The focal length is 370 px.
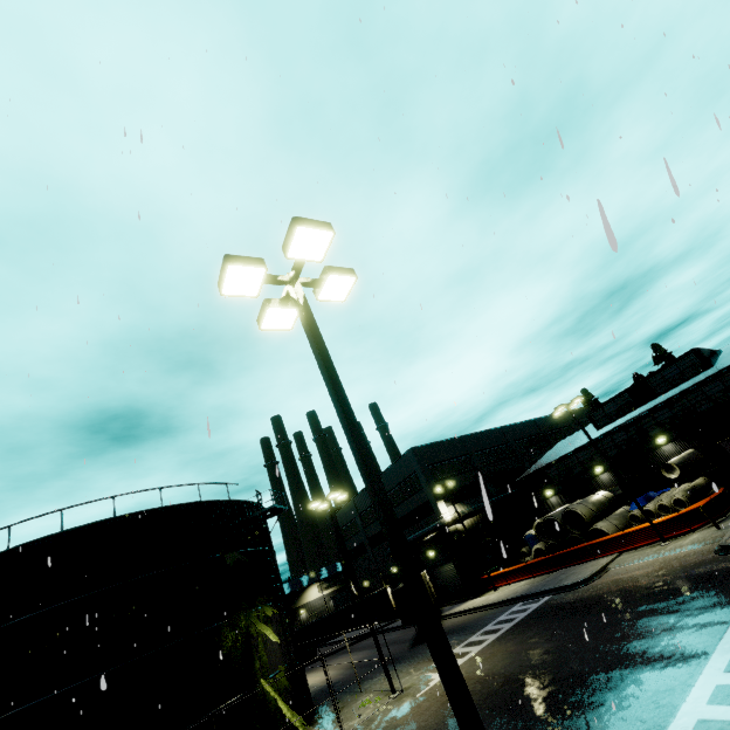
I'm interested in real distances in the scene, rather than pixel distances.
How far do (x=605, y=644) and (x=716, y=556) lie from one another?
8.39 m

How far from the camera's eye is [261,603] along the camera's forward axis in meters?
20.9

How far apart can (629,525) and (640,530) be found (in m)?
4.07

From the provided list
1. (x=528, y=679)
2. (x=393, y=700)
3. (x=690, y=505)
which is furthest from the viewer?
(x=690, y=505)

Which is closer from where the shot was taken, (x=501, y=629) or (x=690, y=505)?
(x=501, y=629)

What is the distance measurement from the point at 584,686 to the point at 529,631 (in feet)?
27.5

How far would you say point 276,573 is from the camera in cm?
2315

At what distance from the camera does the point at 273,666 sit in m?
19.3

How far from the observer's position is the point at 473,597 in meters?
34.9

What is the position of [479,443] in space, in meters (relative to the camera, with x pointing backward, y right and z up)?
(-46.67, 14.31, -9.92)

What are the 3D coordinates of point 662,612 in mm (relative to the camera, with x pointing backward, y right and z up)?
(-14009, 11307, -9399)

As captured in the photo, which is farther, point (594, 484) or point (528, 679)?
point (594, 484)

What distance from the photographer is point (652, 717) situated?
8765mm

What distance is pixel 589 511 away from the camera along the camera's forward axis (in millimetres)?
29107

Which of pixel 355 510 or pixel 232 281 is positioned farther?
pixel 355 510

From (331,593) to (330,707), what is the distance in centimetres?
5712

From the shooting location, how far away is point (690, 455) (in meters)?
27.2

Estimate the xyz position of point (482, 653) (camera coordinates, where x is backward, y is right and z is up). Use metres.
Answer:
(-18.81, 5.98, -14.66)

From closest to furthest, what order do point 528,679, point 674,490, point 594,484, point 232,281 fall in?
1. point 232,281
2. point 528,679
3. point 674,490
4. point 594,484

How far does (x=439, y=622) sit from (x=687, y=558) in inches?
879

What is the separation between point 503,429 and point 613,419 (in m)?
15.6

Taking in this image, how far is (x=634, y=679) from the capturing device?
1062 centimetres

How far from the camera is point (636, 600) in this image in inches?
642
